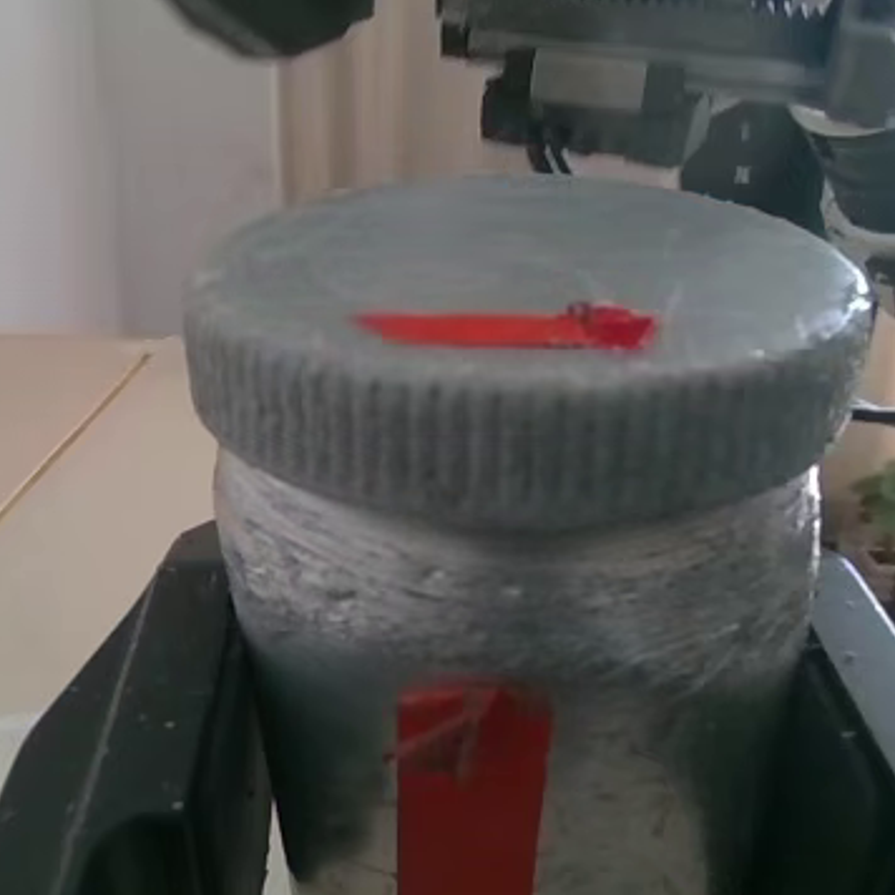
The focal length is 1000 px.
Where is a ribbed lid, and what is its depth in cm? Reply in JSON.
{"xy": [491, 438], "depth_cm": 5.3}
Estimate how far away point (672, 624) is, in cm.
6.0
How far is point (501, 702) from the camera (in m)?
0.060
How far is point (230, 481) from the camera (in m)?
0.067
